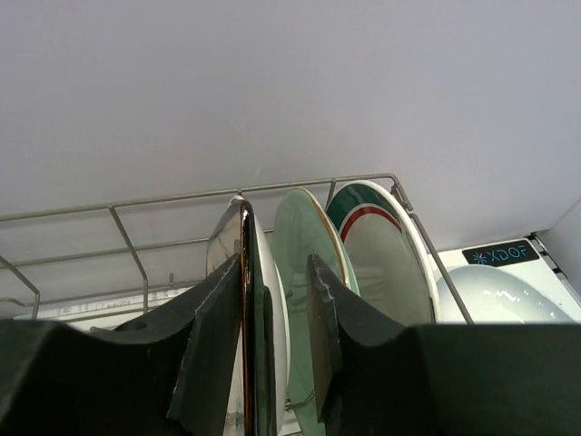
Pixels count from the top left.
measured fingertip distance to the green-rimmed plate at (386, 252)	14.8 centimetres
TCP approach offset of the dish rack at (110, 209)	11.6 centimetres
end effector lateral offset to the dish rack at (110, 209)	left 14.7 centimetres
